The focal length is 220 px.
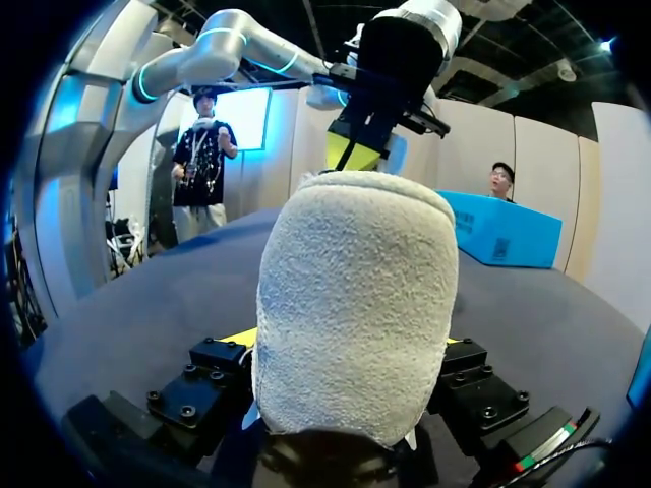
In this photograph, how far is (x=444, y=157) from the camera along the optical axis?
1.635m

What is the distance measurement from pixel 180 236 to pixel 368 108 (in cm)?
169.8

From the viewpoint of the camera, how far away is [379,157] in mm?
148

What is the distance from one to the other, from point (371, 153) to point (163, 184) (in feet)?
9.573

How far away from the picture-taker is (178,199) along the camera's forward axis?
1213 millimetres

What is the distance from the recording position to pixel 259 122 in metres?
1.618

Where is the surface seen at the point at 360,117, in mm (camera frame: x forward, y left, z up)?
(150, -17, 109)

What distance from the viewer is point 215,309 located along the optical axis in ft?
0.602

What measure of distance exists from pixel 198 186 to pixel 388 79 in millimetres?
1549

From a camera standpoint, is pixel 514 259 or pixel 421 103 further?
pixel 514 259

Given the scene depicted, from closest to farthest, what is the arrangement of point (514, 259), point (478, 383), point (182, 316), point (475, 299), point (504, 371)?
1. point (478, 383)
2. point (504, 371)
3. point (182, 316)
4. point (475, 299)
5. point (514, 259)

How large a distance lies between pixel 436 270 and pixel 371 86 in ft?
0.560

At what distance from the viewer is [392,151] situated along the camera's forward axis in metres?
0.161

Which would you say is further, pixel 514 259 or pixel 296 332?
pixel 514 259

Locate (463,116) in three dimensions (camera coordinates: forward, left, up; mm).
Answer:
(1442, -1142, 1234)

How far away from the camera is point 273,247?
0.201 ft

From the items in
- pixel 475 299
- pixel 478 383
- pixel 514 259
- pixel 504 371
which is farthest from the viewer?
pixel 514 259

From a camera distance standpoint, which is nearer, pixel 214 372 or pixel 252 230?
pixel 214 372

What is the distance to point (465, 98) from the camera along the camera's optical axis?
3.639 metres

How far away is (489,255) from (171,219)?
9.355 feet

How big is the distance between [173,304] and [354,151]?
233mm

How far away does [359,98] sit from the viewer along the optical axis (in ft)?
0.490

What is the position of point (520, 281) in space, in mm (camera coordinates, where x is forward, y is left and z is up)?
(300, -348, -59)
